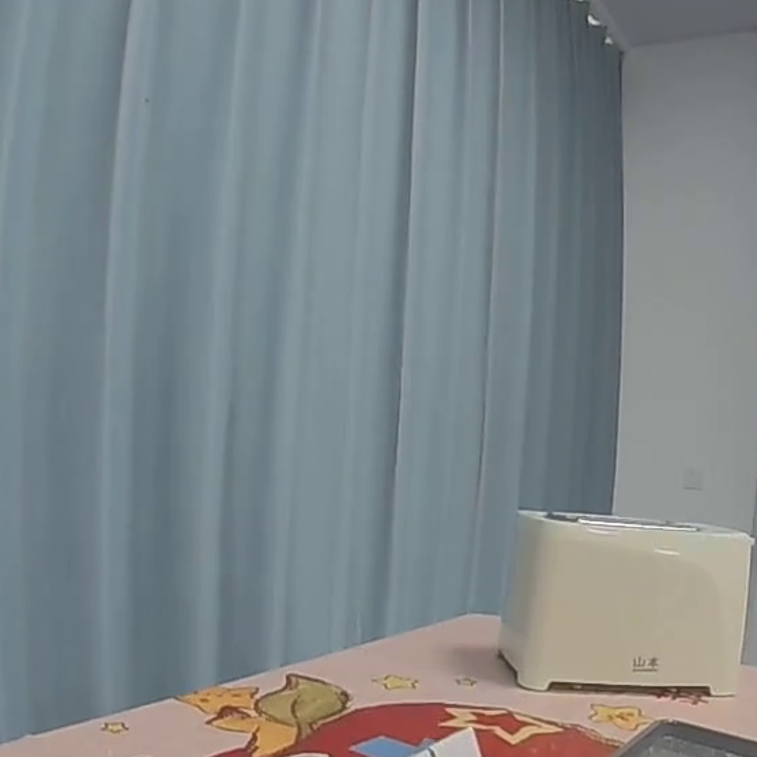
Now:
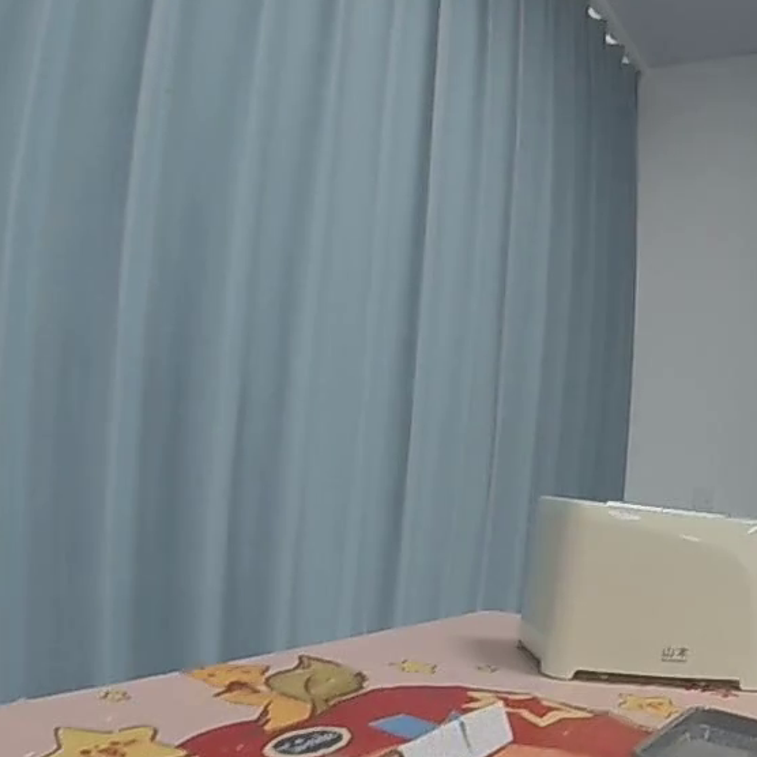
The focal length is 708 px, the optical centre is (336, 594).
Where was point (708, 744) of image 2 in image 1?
[672, 755]
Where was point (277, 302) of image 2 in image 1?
[260, 310]
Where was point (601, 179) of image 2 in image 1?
[584, 163]
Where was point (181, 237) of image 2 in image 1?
[163, 251]
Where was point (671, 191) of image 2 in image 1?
[656, 172]
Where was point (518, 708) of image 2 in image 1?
[491, 726]
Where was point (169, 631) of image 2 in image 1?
[167, 643]
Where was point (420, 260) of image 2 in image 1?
[402, 258]
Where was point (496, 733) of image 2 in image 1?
[466, 756]
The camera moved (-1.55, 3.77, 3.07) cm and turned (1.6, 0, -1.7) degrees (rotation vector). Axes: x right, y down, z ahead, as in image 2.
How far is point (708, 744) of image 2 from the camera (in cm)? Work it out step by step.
Same point in image 1: (672, 755)
Lens distortion: too large to triangulate
Estimated depth ≈ 44.2 cm
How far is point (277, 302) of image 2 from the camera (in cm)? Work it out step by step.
Same point in image 1: (260, 310)
Lens distortion: too large to triangulate
Estimated depth ≈ 121.8 cm
